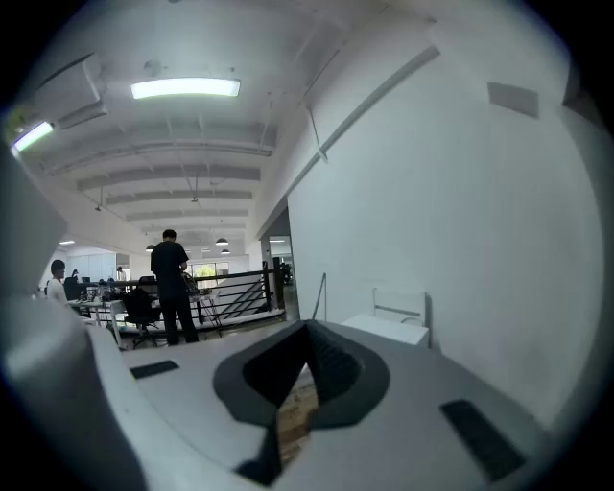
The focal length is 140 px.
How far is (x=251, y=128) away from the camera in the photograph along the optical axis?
209.1cm

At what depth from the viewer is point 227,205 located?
15.300 feet

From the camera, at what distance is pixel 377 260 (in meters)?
0.852

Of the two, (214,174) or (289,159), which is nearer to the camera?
(289,159)

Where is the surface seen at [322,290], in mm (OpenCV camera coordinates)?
(140, 434, 1389)

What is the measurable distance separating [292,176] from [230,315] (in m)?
2.785

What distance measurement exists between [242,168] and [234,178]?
0.341 meters

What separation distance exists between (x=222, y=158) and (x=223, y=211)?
8.528 ft

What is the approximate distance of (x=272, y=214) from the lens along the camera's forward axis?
2767mm

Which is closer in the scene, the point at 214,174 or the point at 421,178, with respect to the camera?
the point at 421,178

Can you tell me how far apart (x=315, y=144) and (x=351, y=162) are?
0.542m

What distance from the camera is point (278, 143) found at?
2228 millimetres

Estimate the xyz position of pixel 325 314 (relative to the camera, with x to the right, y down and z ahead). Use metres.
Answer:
(0.169, 0.673, 1.353)

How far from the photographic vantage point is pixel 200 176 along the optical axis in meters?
2.768

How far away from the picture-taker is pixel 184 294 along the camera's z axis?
154.4 centimetres

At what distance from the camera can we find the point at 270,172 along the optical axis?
2686 millimetres

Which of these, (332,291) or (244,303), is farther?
(244,303)
